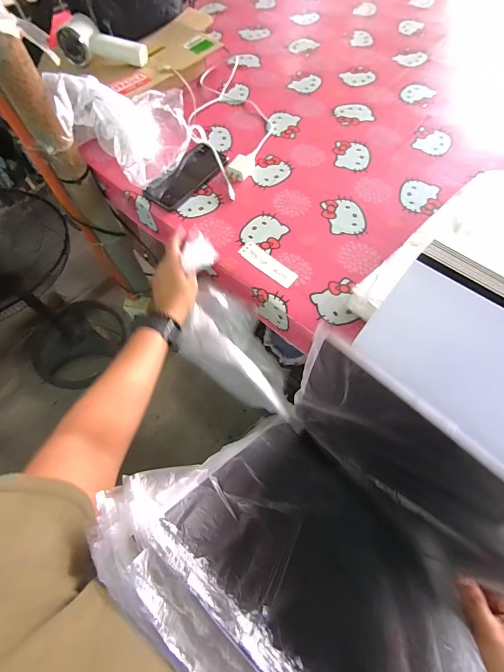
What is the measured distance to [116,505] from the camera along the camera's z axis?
8.72 inches

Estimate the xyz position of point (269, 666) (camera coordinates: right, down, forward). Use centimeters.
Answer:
(1.0, 18.2, 17.1)

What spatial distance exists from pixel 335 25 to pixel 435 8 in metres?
0.284

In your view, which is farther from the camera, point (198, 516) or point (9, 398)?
point (9, 398)

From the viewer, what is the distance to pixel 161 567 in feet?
0.659

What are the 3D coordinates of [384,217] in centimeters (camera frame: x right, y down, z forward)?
(22.9, -20.6, 54.1)

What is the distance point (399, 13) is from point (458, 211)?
2.368 ft

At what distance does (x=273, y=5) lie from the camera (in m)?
0.873

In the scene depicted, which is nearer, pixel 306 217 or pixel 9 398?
pixel 306 217

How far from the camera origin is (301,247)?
0.521 m

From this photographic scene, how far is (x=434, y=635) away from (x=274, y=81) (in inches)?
37.87

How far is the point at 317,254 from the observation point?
0.515m

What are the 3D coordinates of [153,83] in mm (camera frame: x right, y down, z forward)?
(-191, -492, 606)

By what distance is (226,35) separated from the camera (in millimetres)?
799

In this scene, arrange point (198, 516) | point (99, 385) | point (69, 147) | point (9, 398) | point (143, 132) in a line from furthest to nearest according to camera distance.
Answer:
point (9, 398) > point (143, 132) > point (69, 147) > point (99, 385) > point (198, 516)

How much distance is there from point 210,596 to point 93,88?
70.9 cm

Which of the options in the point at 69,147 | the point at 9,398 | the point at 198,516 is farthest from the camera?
the point at 9,398

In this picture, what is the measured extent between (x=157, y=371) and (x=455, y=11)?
46.74 inches

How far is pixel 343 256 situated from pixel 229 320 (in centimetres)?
21.4

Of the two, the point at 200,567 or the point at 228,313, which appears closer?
the point at 200,567

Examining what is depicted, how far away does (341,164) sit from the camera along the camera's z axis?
1.968ft

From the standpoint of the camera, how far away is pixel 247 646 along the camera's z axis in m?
0.175

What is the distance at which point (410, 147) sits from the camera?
0.610m
